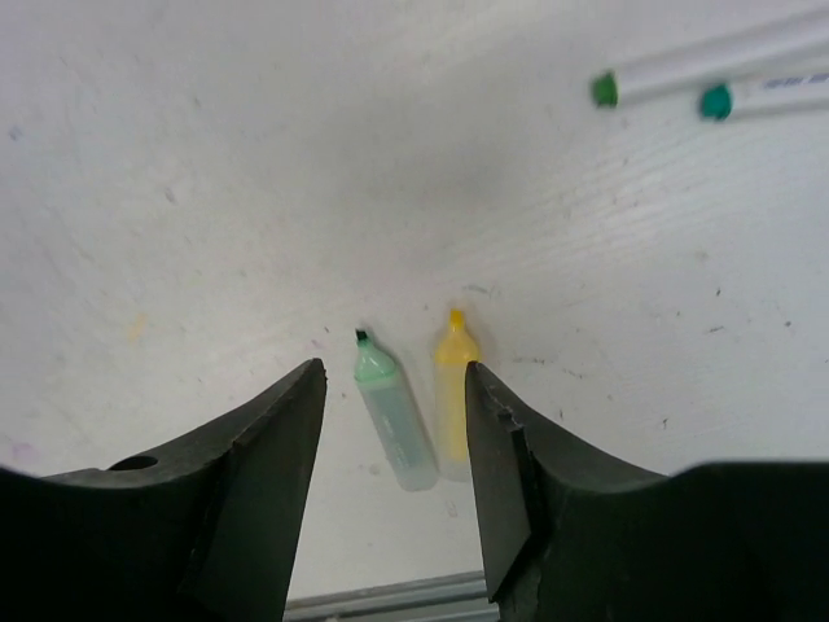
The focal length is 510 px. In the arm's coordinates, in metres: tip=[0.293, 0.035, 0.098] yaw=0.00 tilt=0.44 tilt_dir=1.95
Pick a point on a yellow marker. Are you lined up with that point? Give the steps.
Yellow marker: at (456, 350)
Going straight down, the gripper lands at: (437, 259)
Offset right in the image ≈ 0.012 m
Offset up in the image ≈ -0.041 m
Image right, in the arm's axes = (cos(yaw), sin(yaw)) = (cos(0.00), sin(0.00)) = (1.000, 0.000)
Image up, in the arm's axes = (-sin(yaw), cos(yaw)) = (0.000, 1.000)
Move = offset right * image right + offset up * image up = 0.012 * (1.000, 0.000) + (-0.041) * (0.000, 1.000) = (0.012, -0.041) m
Goal = tip + move = (0.293, 0.035) + (0.012, -0.041) = (0.305, -0.006) m
Length of the move = sqrt(0.012^2 + (-0.041)^2) = 0.043 m
Lined up (within 0.02 m)? 0.043 >= 0.02, so no
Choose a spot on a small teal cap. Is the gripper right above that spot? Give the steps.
Small teal cap: at (715, 103)
Going straight down, the gripper lands at: (437, 259)
Offset right in the image ≈ 0.101 m
Offset up in the image ≈ 0.069 m
Image right, in the arm's axes = (cos(yaw), sin(yaw)) = (cos(0.00), sin(0.00)) = (1.000, 0.000)
Image up, in the arm's axes = (-sin(yaw), cos(yaw)) = (0.000, 1.000)
Move = offset right * image right + offset up * image up = 0.101 * (1.000, 0.000) + 0.069 * (0.000, 1.000) = (0.101, 0.069) m
Goal = tip + move = (0.293, 0.035) + (0.101, 0.069) = (0.394, 0.104) m
Length of the move = sqrt(0.101^2 + 0.069^2) = 0.122 m
Lined up (within 0.02 m)? 0.122 >= 0.02, so no
